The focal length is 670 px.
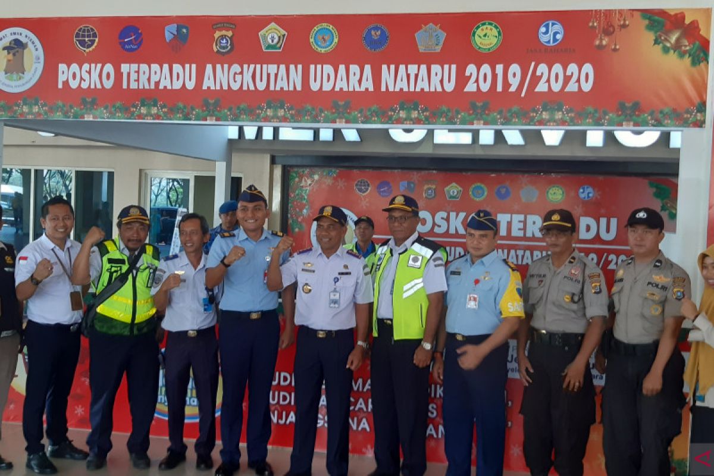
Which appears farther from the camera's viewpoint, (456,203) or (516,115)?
(456,203)

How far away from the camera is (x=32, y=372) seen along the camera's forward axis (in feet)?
13.5

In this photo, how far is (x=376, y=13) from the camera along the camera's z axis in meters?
3.78

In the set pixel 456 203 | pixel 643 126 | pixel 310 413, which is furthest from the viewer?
pixel 456 203

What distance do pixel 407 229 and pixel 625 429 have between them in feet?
5.39

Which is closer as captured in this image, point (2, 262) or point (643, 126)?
point (643, 126)

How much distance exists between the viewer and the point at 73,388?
16.3 ft

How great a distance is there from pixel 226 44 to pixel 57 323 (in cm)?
200

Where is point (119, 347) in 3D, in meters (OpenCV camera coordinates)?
(-1.46, 0.68, 4.15)

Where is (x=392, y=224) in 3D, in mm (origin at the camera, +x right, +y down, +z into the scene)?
(218, -85, 4078)

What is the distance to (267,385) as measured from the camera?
13.7 feet

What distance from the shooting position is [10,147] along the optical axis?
387 inches

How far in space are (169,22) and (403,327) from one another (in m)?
2.27

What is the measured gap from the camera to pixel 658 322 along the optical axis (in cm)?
357

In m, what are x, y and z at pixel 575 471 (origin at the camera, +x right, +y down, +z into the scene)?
(1.26, 1.34, 3.87)

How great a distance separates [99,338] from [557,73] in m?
3.10

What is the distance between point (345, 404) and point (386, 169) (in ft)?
14.1

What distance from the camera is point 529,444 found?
154 inches

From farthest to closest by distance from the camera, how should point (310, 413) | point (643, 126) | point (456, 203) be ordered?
point (456, 203) → point (310, 413) → point (643, 126)

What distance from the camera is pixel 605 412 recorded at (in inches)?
146

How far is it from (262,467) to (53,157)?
720cm

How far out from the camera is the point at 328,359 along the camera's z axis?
13.1 ft
